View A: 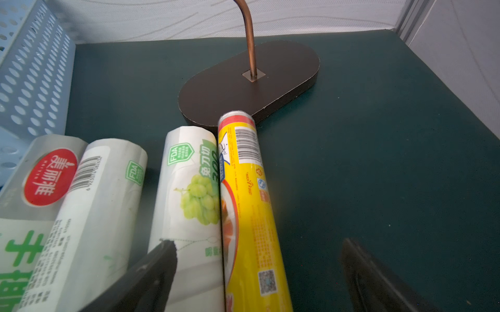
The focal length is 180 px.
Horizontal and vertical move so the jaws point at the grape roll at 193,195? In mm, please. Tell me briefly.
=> I'd say 53 millimetres left and 1 millimetre up.
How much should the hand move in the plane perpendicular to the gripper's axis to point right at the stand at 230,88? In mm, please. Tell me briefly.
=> Adjust 41 millimetres left and 52 millimetres up.
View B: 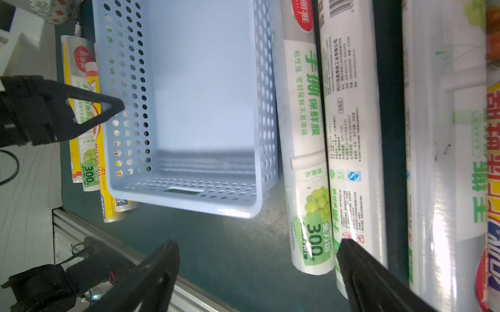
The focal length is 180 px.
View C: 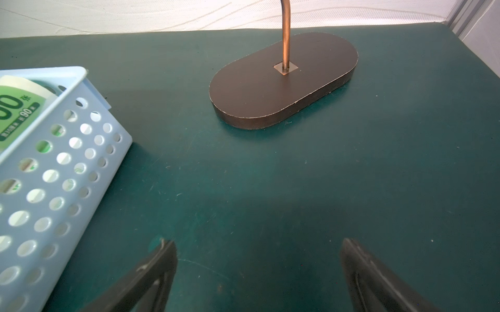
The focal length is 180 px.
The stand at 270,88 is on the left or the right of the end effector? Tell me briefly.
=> Right, judging by the image.
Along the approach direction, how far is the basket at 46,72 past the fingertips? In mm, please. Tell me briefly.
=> 115 millimetres along the approach axis.
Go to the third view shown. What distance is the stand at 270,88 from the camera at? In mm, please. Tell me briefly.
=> Maybe 233 millimetres.
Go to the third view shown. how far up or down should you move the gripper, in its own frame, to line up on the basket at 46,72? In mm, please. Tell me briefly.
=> 76 millimetres up in the wrist view.
